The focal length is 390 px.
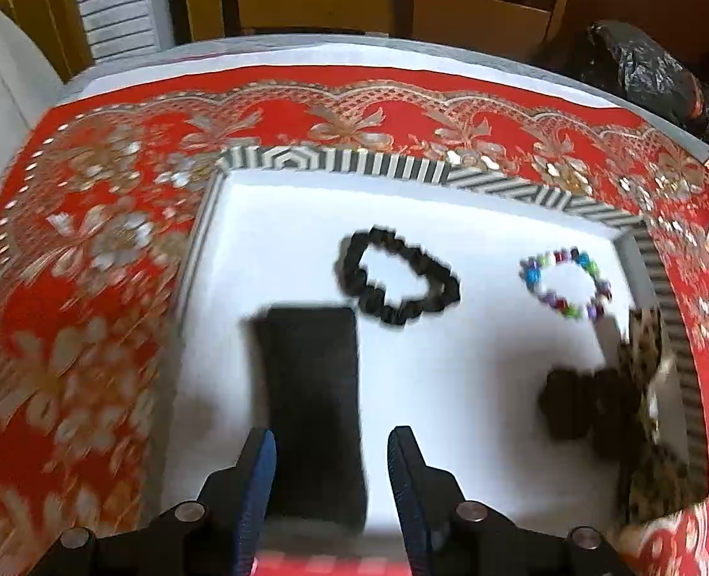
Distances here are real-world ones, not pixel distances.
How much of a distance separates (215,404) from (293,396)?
0.049 m

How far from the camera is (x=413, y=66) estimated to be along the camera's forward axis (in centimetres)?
40.0

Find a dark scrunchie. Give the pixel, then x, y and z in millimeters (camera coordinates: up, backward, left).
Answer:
(581, 406), at (-64, -192, -133)

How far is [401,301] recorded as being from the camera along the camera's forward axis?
228mm

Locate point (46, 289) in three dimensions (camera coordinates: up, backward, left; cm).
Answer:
(0.6, -21.0, 21.1)

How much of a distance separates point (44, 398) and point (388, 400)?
0.674 ft

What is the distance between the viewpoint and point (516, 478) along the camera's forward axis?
18.3cm

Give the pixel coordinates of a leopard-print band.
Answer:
(651, 419)

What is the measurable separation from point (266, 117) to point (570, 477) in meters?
0.355

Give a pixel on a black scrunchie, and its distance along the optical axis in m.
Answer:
[396, 276], 0.238 m

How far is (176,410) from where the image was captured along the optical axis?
17.1 cm

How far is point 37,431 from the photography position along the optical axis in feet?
0.531

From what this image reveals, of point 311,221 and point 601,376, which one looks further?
point 311,221

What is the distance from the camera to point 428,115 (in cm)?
34.4

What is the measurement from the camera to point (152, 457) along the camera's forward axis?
0.462ft

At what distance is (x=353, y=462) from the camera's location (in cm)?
16.1

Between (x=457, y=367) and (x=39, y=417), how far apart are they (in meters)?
0.251

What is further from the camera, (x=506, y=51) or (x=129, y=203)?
(x=506, y=51)

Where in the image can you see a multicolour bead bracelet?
[565, 286]

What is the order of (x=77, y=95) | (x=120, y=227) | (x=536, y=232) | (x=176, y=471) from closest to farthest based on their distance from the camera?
(x=176, y=471) → (x=120, y=227) → (x=536, y=232) → (x=77, y=95)

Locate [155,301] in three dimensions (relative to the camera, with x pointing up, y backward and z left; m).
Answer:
(-0.005, -0.215, 0.120)
